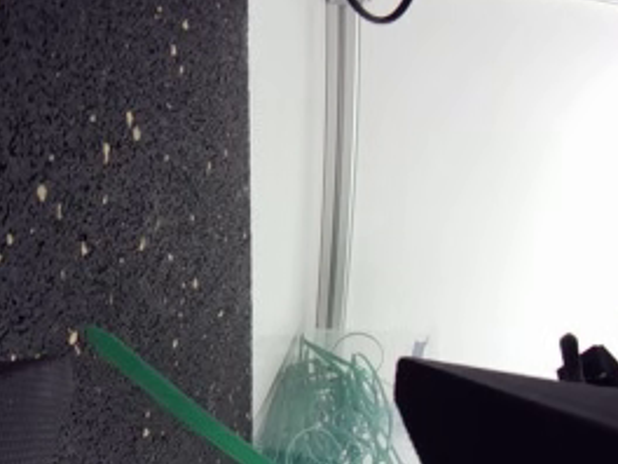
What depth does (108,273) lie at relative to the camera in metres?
0.197

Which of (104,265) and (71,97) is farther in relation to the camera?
(104,265)

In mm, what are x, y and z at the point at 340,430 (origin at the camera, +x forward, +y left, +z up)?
(492, -34, -191)

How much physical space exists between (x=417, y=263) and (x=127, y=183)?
0.626 metres

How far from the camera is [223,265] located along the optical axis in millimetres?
328

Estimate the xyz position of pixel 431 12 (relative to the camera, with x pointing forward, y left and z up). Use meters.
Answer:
(0.640, -0.166, 0.282)

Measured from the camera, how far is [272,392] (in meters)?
0.553

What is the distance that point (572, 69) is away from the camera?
623 millimetres

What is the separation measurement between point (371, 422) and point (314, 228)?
0.285 meters

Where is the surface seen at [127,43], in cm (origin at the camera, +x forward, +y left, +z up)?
(18.8, 6.9, 7.4)

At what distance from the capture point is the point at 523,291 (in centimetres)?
76.0

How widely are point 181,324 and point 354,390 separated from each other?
12.76 inches

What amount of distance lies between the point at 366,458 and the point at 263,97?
329 mm

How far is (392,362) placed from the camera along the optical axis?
0.595 m

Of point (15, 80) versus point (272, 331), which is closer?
point (15, 80)

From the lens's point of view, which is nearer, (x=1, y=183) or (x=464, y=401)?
(x=464, y=401)

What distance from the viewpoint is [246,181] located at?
35.3 cm

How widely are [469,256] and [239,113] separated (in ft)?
1.734

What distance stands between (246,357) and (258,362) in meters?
0.092

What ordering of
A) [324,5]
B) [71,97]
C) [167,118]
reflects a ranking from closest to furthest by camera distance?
[71,97] → [167,118] → [324,5]

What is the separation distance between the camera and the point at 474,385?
0.248 feet

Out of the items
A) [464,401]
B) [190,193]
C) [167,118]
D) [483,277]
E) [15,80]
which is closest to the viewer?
[464,401]

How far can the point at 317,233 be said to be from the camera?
0.723 meters
